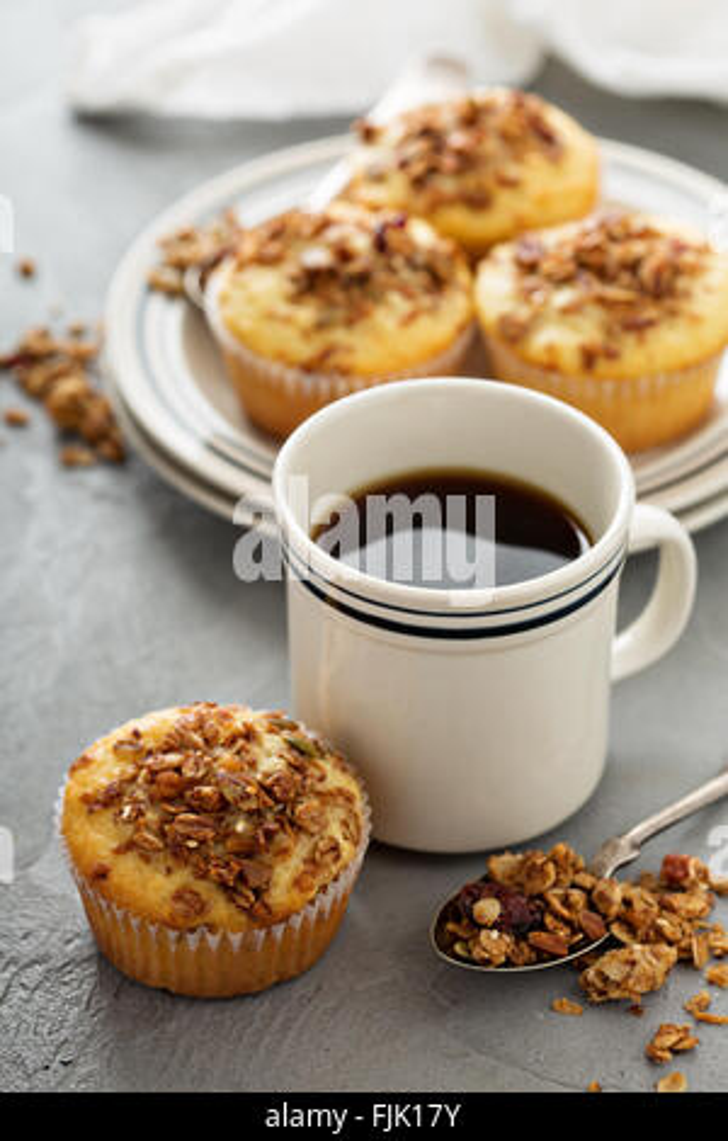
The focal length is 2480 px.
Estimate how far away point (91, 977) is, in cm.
60.9
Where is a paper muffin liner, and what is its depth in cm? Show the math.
Location: (217, 950)
Edge pixels: (98, 943), (338, 926)
Apparent size = sqrt((338 - 98)^2 + (943 - 926)^2) = 241 px
Physical size: about 5.7 cm
Depth = focal length * physical size / apparent size = 2480 * 5.7 / 241 = 58.7 cm
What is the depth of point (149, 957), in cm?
59.2
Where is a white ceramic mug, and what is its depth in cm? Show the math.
Location: (469, 656)
Edge pixels: (459, 379), (484, 846)
Apparent size = sqrt((484 - 459)^2 + (846 - 379)^2) = 468 px
Physical size: about 11.5 cm
Depth = focal length * physical size / apparent size = 2480 * 11.5 / 468 = 60.9 cm
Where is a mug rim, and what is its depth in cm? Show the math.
Location: (452, 595)
Edge pixels: (273, 489), (627, 523)
Apparent size = sqrt((627 - 273)^2 + (523 - 489)^2) = 356 px
Physical size: about 8.3 cm
Depth = focal length * physical size / apparent size = 2480 * 8.3 / 356 = 57.8 cm
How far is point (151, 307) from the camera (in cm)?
79.1
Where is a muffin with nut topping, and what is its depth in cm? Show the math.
Location: (214, 846)
Edge pixels: (61, 824), (357, 867)
Apparent size = sqrt((357 - 61)^2 + (867 - 824)^2) = 299 px
Physical size: about 7.1 cm
Depth = focal length * physical size / apparent size = 2480 * 7.1 / 299 = 58.9 cm
